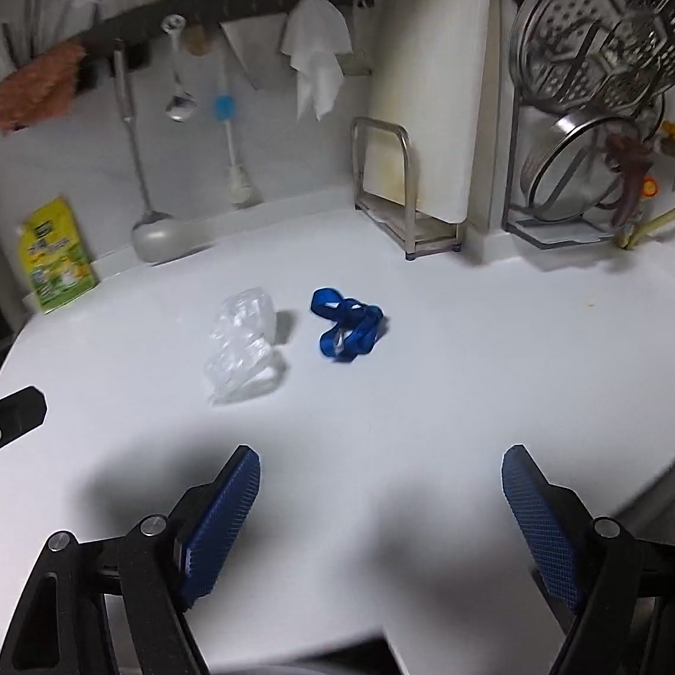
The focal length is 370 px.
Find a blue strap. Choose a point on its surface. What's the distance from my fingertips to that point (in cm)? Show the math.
Where the fingertips would meet: pixel (383, 465), depth ≈ 12.9 cm
Blue strap: pixel (354, 336), depth ≈ 31.8 cm
Forward = object depth − fingertip depth = 31.8 − 12.9 = 18.9 cm
Right of the fingertips ≈ -2.4 cm
Down from the fingertips ≈ -6.2 cm
Total distance = √(forward² + right² + down²) = √(18.9² + (-2.4)² + (-6.2)²) = 20.0 cm
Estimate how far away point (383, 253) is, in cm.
46.9
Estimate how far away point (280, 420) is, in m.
0.279
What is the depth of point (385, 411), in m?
0.282
